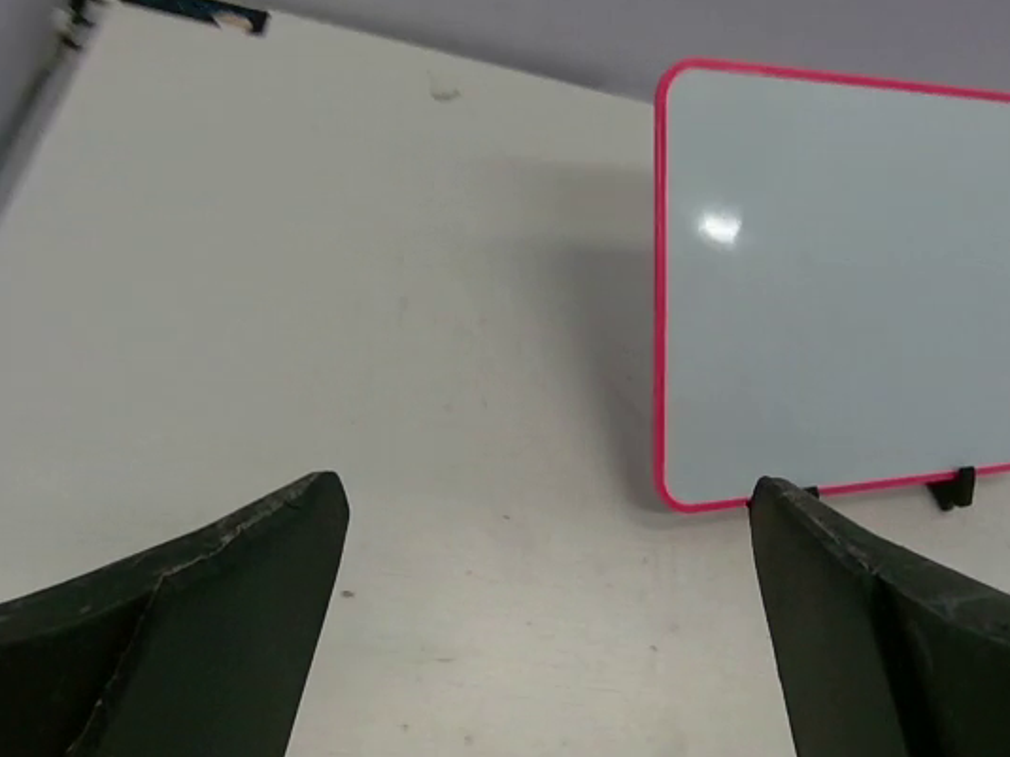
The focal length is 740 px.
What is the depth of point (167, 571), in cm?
9.3
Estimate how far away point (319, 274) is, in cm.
52.1
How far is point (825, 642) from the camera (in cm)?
10.7
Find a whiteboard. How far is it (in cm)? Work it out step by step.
Location: (863, 231)
Edge pixels: (862, 487), (865, 77)
Apparent size = √((865 − 862)² + (487 − 77)²) = 410 px
Physical size ≈ 27.6 cm
Depth = focal length × physical size ÷ apparent size = 740 × 27.6 ÷ 410 = 49.8 cm
